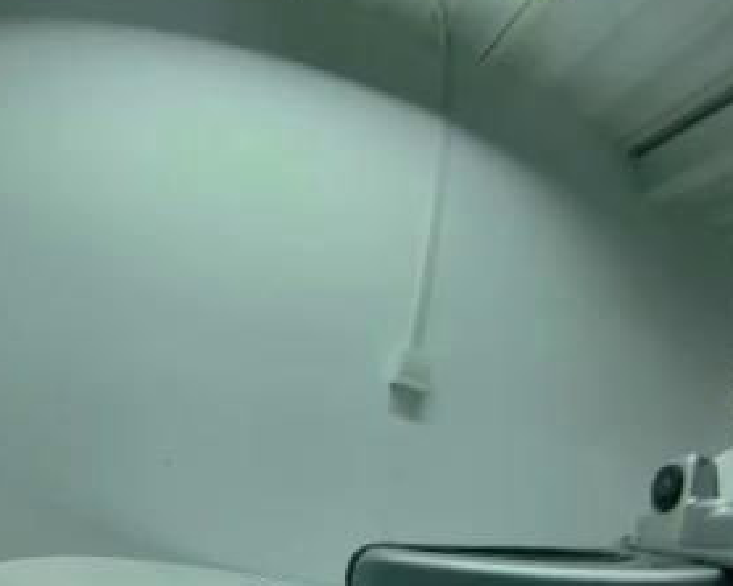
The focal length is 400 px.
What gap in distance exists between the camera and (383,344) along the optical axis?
1008 mm

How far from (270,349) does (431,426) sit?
0.455 m

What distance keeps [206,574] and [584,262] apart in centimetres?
149.7

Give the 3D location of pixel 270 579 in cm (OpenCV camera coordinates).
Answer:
(-19.5, 62.7, 70.8)

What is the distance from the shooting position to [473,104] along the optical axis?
1.424 meters

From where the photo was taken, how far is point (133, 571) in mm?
543

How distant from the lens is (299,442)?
85.1 cm

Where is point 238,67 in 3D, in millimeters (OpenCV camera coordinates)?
(-344, -683, 1126)

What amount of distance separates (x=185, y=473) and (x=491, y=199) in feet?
3.880

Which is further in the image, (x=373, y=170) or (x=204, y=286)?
(x=373, y=170)

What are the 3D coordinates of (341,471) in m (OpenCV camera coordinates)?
(-0.049, 0.412, 0.866)

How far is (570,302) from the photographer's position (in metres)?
1.316

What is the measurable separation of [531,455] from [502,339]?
1.141 feet

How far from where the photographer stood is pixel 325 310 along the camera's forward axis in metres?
0.978

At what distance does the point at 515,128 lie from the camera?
1471 millimetres

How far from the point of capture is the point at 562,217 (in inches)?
55.94

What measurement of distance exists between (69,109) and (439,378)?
48.50 inches

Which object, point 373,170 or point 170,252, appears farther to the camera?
point 373,170

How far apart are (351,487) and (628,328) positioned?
1189 millimetres

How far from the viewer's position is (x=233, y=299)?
0.900 metres
